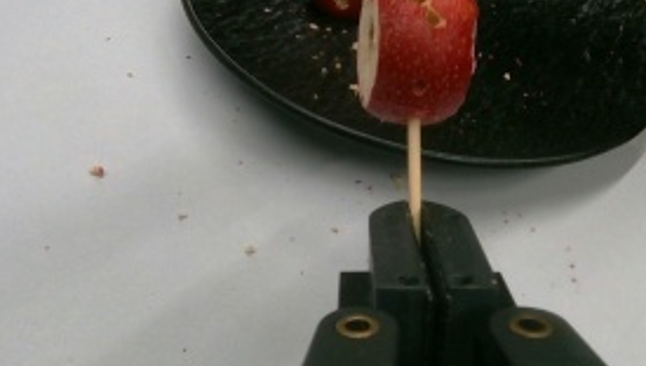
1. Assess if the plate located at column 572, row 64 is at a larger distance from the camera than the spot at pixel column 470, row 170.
yep
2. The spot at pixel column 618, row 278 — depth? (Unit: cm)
15.8
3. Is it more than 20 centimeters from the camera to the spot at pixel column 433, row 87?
nope
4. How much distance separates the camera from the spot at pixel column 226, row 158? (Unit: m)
0.176
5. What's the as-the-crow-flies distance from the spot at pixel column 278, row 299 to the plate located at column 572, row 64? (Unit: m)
0.160
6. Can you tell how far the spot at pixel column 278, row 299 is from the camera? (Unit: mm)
144
